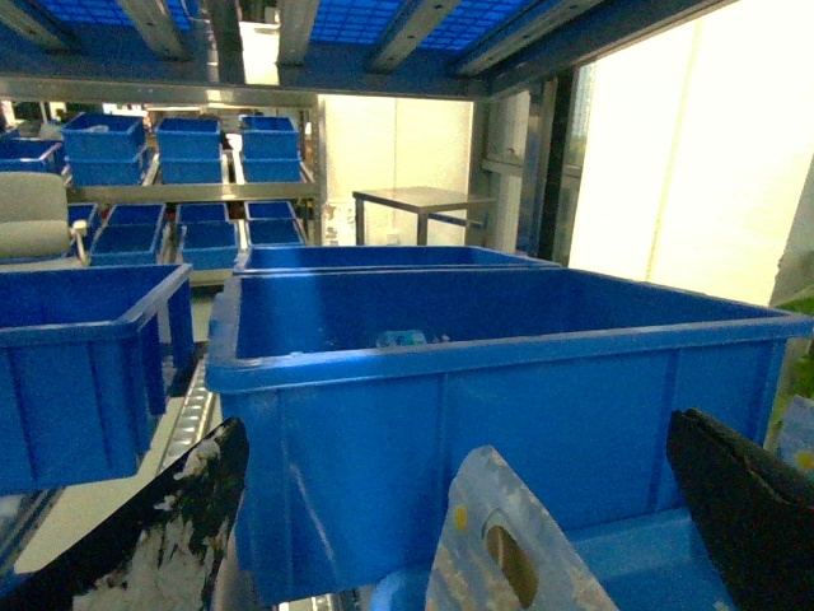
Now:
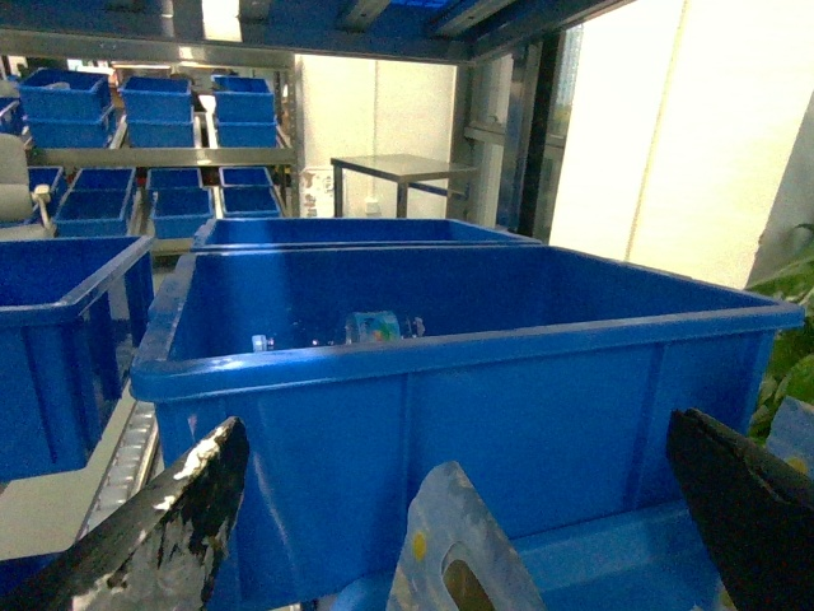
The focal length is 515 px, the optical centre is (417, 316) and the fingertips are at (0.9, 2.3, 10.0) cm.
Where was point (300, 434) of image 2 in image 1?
[347, 428]
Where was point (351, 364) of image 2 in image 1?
[395, 363]
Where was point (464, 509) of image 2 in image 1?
[500, 482]
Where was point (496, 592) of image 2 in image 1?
[531, 545]
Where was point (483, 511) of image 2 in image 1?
[518, 482]
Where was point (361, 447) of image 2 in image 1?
[401, 442]
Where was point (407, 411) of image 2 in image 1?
[443, 409]
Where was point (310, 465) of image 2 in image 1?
[354, 458]
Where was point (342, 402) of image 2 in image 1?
[386, 399]
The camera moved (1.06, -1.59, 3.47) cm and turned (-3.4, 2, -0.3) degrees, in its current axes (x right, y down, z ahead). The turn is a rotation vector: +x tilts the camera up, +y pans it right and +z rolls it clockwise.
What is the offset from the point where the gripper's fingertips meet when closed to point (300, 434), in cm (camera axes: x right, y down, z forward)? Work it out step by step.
Same point in image 1: (347, 428)
Lens distortion: small
With the camera's turn undone = (347, 428) rotated by (3.4, -2, 0.3) degrees = (329, 396)
Shift in y = 396 - 434 = -38 px
Pixels from centre = 396 - 316 = 80 px
Depth = (focal length * move down - pixels from centre * move ahead) / shift = (515 * (-1.59) - 80 * 3.47) / (-38) = (-818.85 - 277.6) / (-38) = -1096.45 / (-38) = 28.9 cm
Right of the camera = (x - centre x) * depth / focal length = (300 - 417) * 28.9 / 515 = -6.6 cm
Down from the camera = (y - centre y) * depth / focal length = (434 - 316) * 28.9 / 515 = 6.6 cm
Offset = (right, down, depth) - fingertips = (-6.6, 6.6, 28.9) - (0.9, 2.3, 10.0) = (-7.5, 4.3, 18.9) cm
Between the fingers? no
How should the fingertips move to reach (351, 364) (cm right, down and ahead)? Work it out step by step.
Same point in image 1: (395, 363)
Lens distortion: small
With the camera's turn undone = (395, 363) rotated by (3.4, -2, 0.3) degrees = (377, 332)
Shift in y = 332 - 364 = -32 px
Pixels from centre = 332 - 316 = 16 px
Depth = (focal length * move down - pixels from centre * move ahead) / shift = (515 * (-1.59) - 16 * 3.47) / (-32) = (-818.85 - 55.52) / (-32) = -874.37 / (-32) = 27.3 cm
Right of the camera = (x - centre x) * depth / focal length = (351 - 417) * 27.3 / 515 = -3.5 cm
Down from the camera = (y - centre y) * depth / focal length = (364 - 316) * 27.3 / 515 = 2.5 cm
Offset = (right, down, depth) - fingertips = (-3.5, 2.5, 27.3) - (0.9, 2.3, 10.0) = (-4.4, 0.2, 17.3) cm
Between the fingers? no
